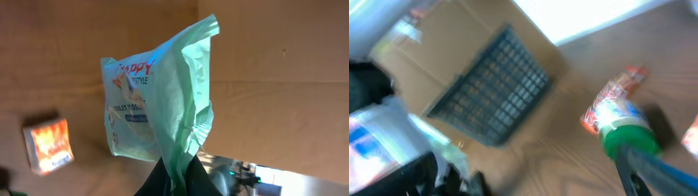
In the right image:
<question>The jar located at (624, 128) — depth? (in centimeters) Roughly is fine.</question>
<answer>roughly 23cm</answer>
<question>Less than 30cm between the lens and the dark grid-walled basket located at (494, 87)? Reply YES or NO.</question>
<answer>NO</answer>
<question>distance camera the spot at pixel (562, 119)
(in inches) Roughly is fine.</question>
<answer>roughly 18in</answer>
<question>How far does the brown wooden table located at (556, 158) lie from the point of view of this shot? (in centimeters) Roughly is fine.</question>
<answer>roughly 39cm</answer>
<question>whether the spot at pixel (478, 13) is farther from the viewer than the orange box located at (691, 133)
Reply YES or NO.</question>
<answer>YES</answer>
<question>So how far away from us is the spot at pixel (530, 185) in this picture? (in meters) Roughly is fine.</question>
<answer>roughly 0.39m</answer>
